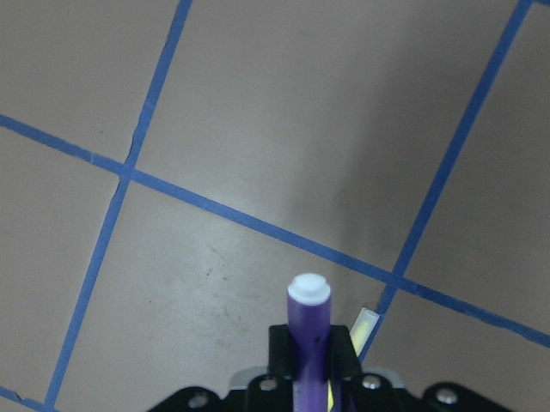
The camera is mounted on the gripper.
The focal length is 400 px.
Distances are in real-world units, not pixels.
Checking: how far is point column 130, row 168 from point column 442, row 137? 25.3 centimeters
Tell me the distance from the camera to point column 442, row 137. 31.2 centimeters
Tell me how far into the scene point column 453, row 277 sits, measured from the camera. 32.7 centimeters
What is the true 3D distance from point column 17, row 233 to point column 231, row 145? 20.3 centimeters
